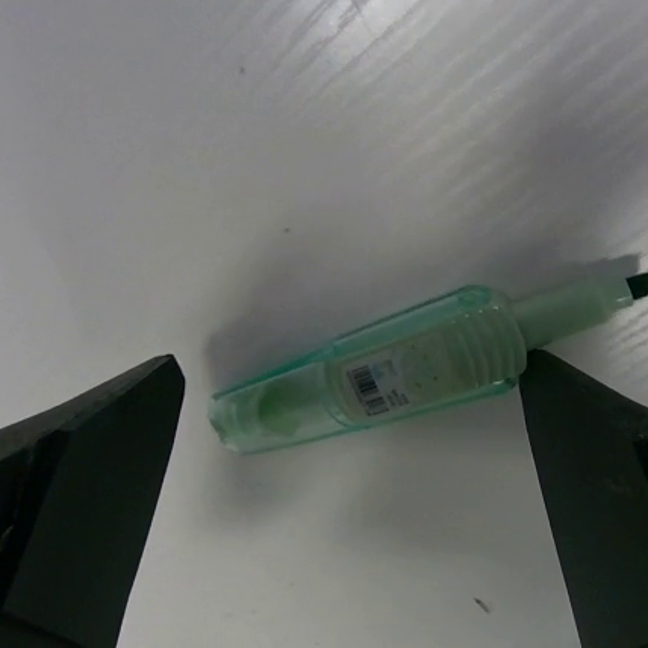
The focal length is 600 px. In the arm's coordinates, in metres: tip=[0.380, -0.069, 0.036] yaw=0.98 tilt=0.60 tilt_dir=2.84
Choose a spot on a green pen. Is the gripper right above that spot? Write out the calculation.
Green pen: pixel (453, 348)
Going straight down, the gripper lands at: (353, 360)
Error right in the picture ≈ 0.026 m
Error up in the picture ≈ 0.006 m
Picture right, in the arm's axes = (cos(yaw), sin(yaw)) = (cos(0.98), sin(0.98)) = (0.557, 0.830)
Picture up, in the arm's axes = (-sin(yaw), cos(yaw)) = (-0.830, 0.557)
Move = error right × picture right + error up × picture up = 0.026 × (0.557, 0.830) + 0.006 × (-0.830, 0.557) = (0.010, 0.025) m
Target = tip + move = (0.380, -0.069) + (0.010, 0.025) = (0.390, -0.044) m
Distance to move = √(0.010² + 0.025²) = 0.027 m
Lined up (within 0.02 m)? 0.027 ≥ 0.02, so no
